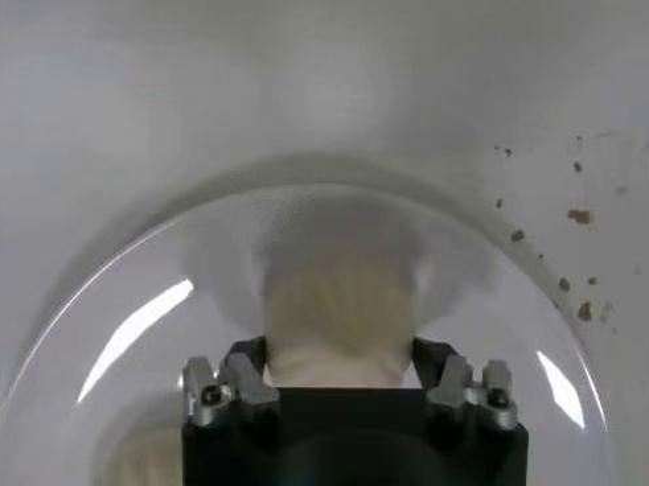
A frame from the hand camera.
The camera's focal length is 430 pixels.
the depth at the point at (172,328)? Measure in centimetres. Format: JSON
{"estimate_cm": 22.3}
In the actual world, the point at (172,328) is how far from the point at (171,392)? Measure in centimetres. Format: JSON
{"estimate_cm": 3.5}
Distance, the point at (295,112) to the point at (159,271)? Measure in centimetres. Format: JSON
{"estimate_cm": 11.5}
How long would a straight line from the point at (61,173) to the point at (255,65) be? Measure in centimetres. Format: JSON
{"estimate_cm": 12.3}
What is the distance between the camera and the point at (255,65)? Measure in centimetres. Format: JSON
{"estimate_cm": 24.6}
